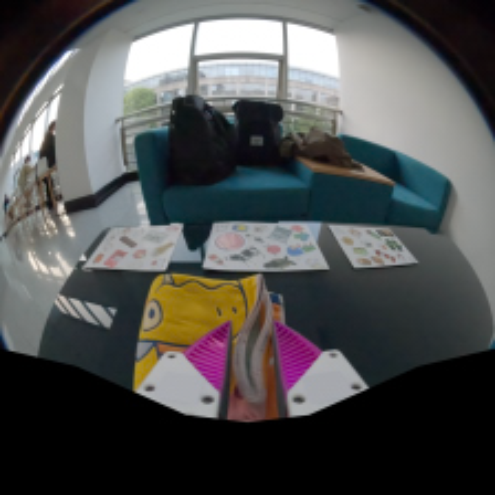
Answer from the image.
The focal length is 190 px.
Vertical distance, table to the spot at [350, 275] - 0 centimeters
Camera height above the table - 21 centimeters
